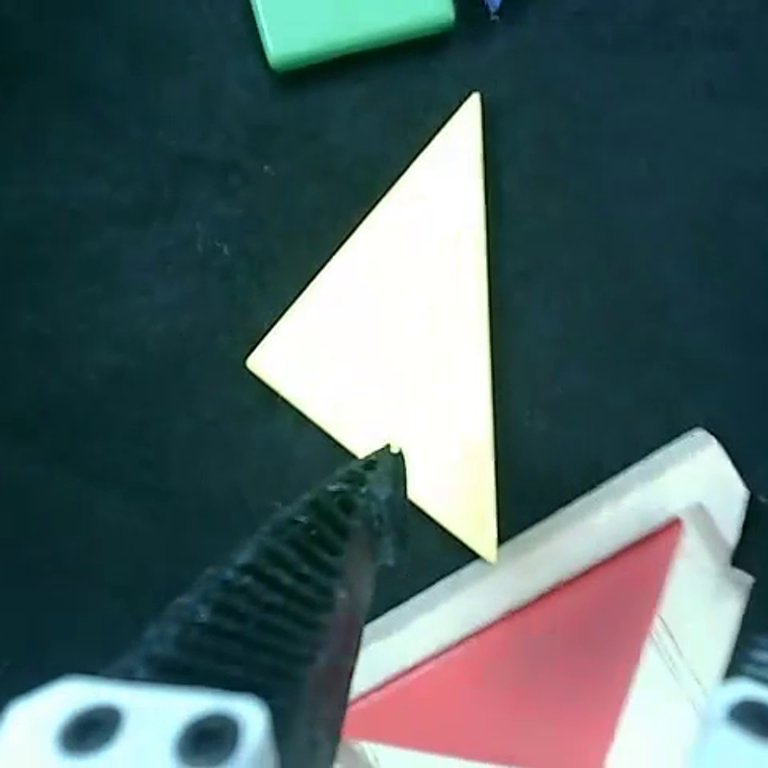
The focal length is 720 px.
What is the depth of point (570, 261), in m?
0.153
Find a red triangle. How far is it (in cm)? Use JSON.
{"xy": [541, 671], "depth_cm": 16.5}
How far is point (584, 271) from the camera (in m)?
0.153
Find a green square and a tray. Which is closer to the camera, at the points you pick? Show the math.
Green square: pixel (349, 29), depth ≈ 13.2 cm
Tray: pixel (653, 496), depth ≈ 16.0 cm
Compare the depths: 13.2 < 16.0
Closer: green square
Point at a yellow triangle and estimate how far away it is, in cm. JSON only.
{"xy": [404, 336], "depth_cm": 14.9}
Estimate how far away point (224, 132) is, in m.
0.141
